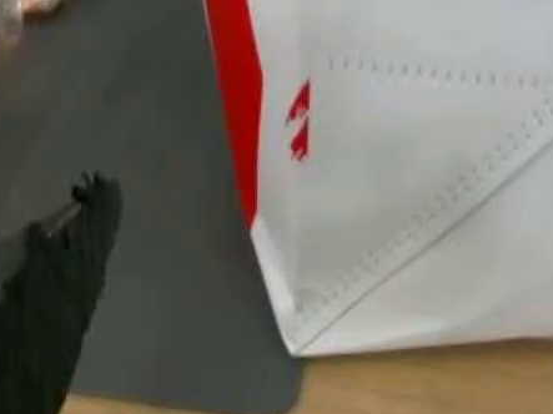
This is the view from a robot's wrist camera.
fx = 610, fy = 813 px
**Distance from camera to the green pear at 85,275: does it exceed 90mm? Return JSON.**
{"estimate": null}

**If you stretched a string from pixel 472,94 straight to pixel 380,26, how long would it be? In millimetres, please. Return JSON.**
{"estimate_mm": 37}

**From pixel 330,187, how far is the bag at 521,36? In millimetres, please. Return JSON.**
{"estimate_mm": 77}

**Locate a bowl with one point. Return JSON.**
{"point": null}

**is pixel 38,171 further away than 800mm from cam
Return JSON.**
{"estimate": false}

